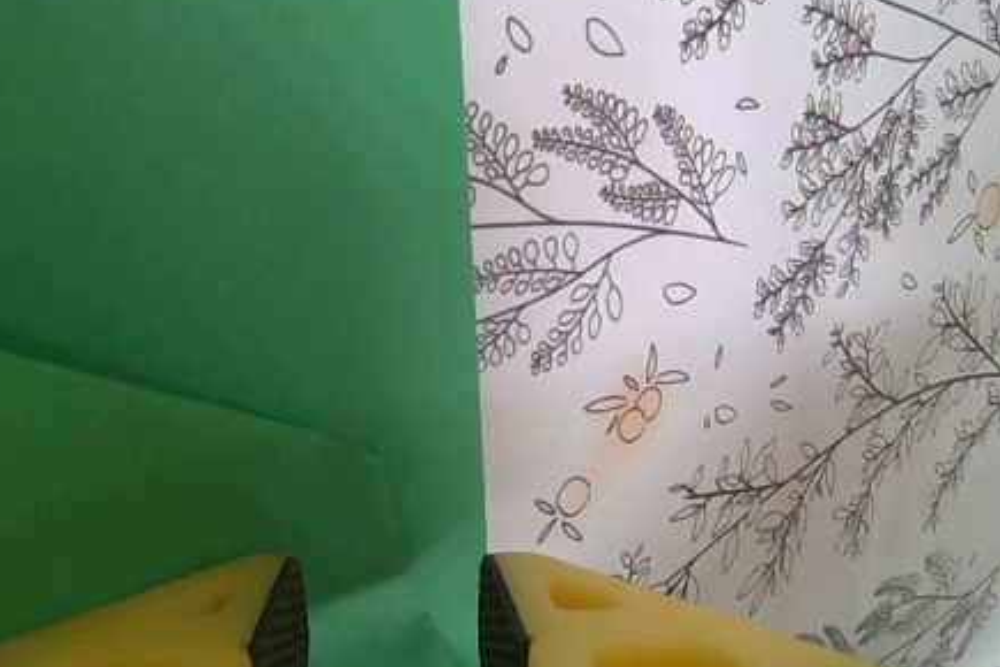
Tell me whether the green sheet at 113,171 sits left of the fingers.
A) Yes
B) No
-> A) Yes
